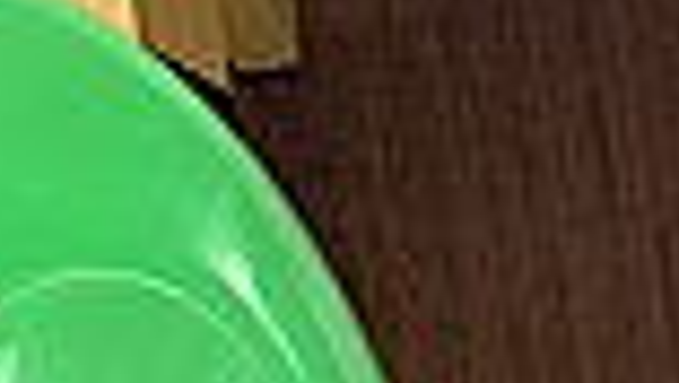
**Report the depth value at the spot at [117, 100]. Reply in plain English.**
The depth of the spot at [117, 100] is 12.7 cm.

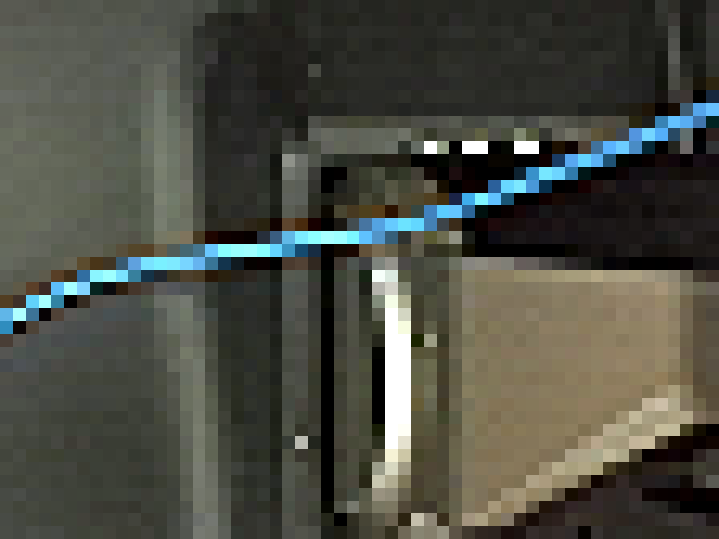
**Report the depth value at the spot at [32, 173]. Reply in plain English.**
The depth of the spot at [32, 173] is 38.1 cm.

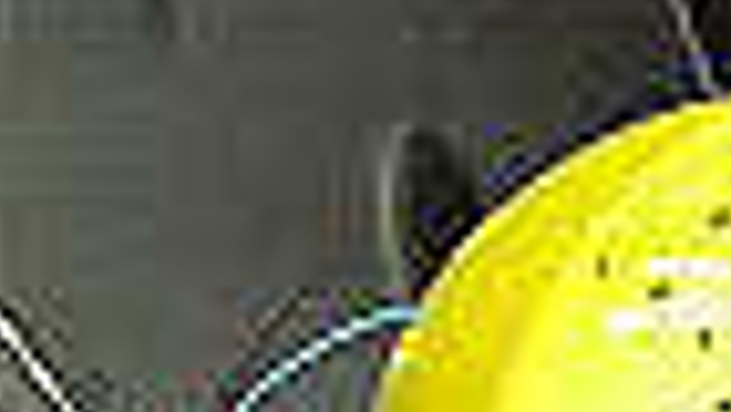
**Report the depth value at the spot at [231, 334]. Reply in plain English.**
The depth of the spot at [231, 334] is 42.0 cm.

